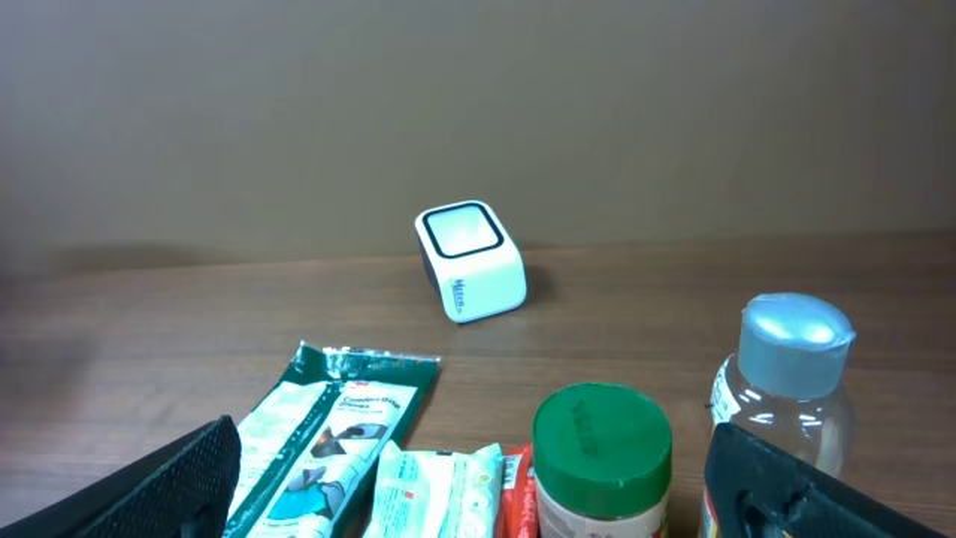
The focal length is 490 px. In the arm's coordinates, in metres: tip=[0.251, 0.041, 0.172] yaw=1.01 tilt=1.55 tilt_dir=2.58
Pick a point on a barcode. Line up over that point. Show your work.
Barcode: pixel (513, 461)
Spot straight below the gripper: below the picture
Gap right in the picture ≈ 0.003 m
Gap up in the picture ≈ 0.154 m
Picture right, in the arm's axes = (cos(yaw), sin(yaw)) = (cos(1.01), sin(1.01)) = (0.532, 0.847)
Picture up, in the arm's axes = (-sin(yaw), cos(yaw)) = (-0.847, 0.532)
Move = gap right * picture right + gap up * picture up = 0.003 * (0.532, 0.847) + 0.154 * (-0.847, 0.532) = (-0.129, 0.084) m
Goal = tip + move = (0.251, 0.041) + (-0.129, 0.084) = (0.122, 0.125) m
Distance to move = sqrt((-0.129)^2 + 0.084^2) = 0.154 m
Lined up before the move (within 0.02 m)? 0.154 >= 0.02, so no
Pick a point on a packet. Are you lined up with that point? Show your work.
Packet: pixel (339, 405)
Spot straight below the gripper: below the picture
Gap right in the picture ≈ -0.129 m
Gap up in the picture ≈ 0.228 m
Picture right, in the arm's axes = (cos(yaw), sin(yaw)) = (cos(1.01), sin(1.01)) = (0.532, 0.847)
Picture up, in the arm's axes = (-sin(yaw), cos(yaw)) = (-0.847, 0.532)
Move = gap right * picture right + gap up * picture up = -0.129 * (0.532, 0.847) + 0.228 * (-0.847, 0.532) = (-0.262, 0.012) m
Goal = tip + move = (0.251, 0.041) + (-0.262, 0.012) = (-0.011, 0.053) m
Distance to move = sqrt((-0.262)^2 + 0.012^2) = 0.262 m
Lined up (within 0.02 m)? 0.262 >= 0.02, so no
